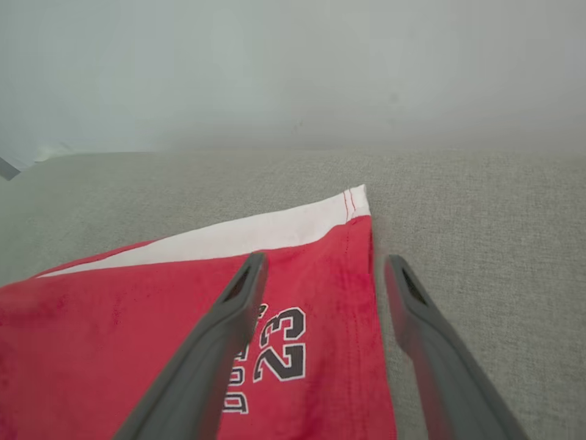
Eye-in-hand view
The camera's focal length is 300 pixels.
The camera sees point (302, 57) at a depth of 16.3 in.
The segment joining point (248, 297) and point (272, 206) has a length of 6.3 in.
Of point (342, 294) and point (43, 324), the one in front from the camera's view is point (342, 294).
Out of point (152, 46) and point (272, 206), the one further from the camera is point (152, 46).
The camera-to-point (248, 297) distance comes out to 3.5 in.
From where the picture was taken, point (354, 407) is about 5.1 in away.
